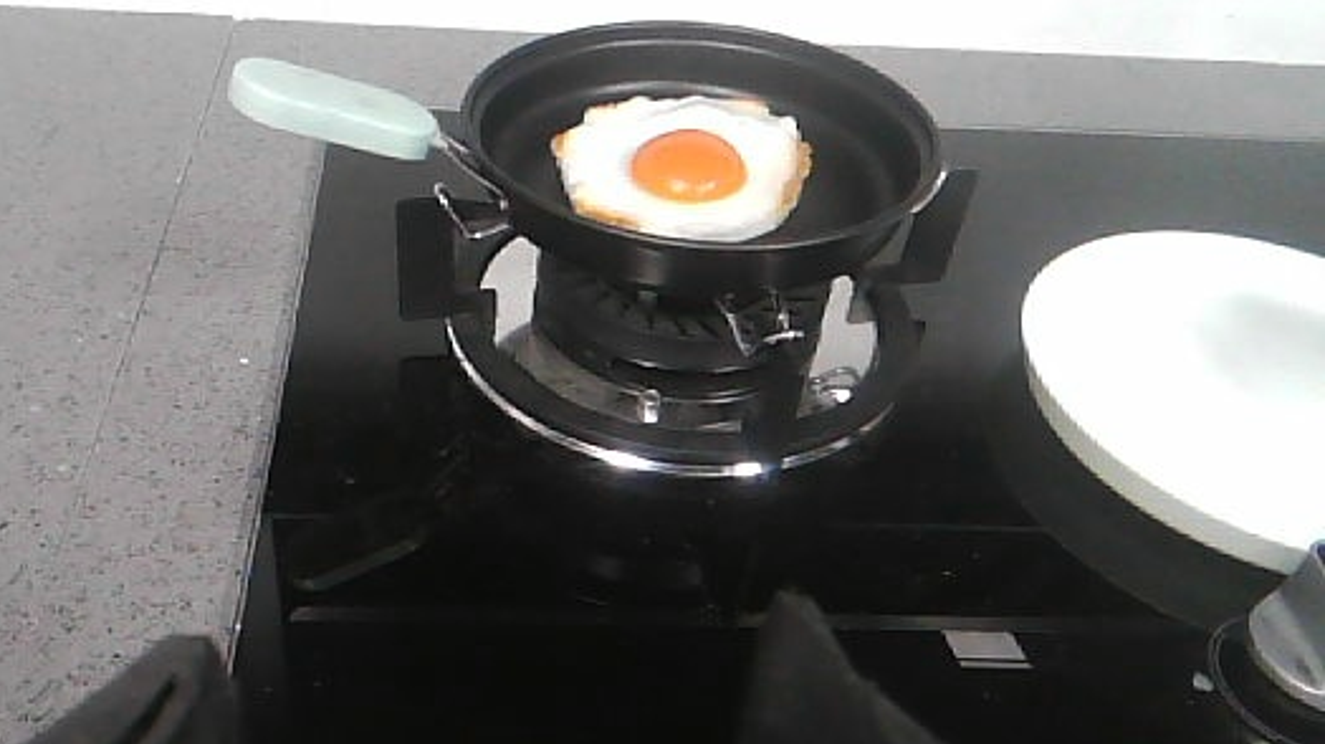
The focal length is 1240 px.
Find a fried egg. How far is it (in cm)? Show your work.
Location: (671, 168)
Endpoints: (556, 158), (806, 175)
Span in pixels = √((806 - 556)² + (175 - 158)²) = 251 px
Real span ≈ 8.9 cm
Distance from the camera = focal length × real span / span in pixels = 1240 × 8.9 / 251 = 44.0 cm
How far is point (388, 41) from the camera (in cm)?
67.3
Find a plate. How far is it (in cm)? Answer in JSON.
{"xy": [1177, 340], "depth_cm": 49.0}
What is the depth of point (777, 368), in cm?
44.1
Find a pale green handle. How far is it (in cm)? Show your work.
Location: (332, 110)
Endpoints: (230, 81), (437, 137)
Span in pixels = √((437 - 230)² + (137 - 81)²) = 214 px
Real span ≈ 6.5 cm
Distance from the camera = focal length × real span / span in pixels = 1240 × 6.5 / 214 = 37.7 cm
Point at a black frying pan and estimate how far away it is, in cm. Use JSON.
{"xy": [873, 135], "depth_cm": 45.7}
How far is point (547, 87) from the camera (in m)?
0.477
